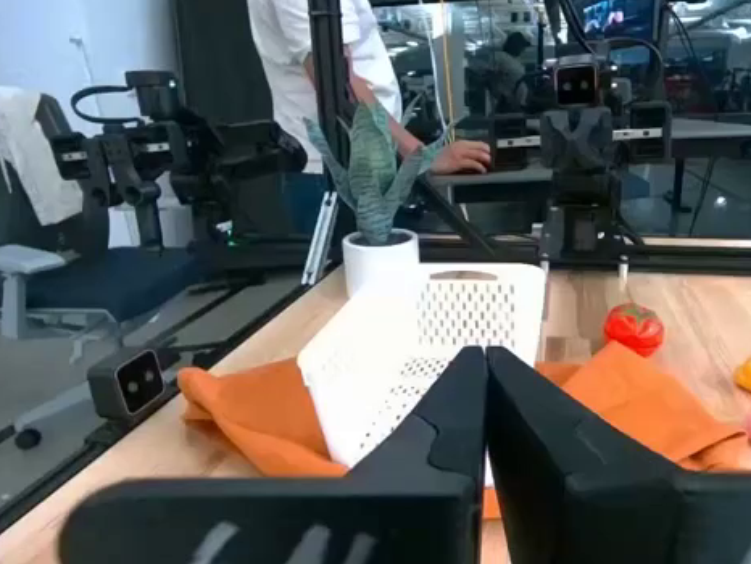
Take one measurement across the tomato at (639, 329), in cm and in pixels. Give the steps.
Actual span ≈ 5.2 cm
Endpoints: (608, 314), (662, 340)
Span in pixels = √((662 − 608)² + (340 − 314)²) = 60 px
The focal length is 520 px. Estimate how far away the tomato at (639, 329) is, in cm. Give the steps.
Distance from the camera = focal length × actual span ÷ span in pixels = 520 × 5.2 ÷ 60 = 45.1 cm
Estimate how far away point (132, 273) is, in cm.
167.2
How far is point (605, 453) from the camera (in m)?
0.06
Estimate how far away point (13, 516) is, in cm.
33.1
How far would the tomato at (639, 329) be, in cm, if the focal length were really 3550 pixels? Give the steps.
Distance from the camera = focal length × actual span ÷ span in pixels = 3550 × 5.2 ÷ 60 = 307.7 cm
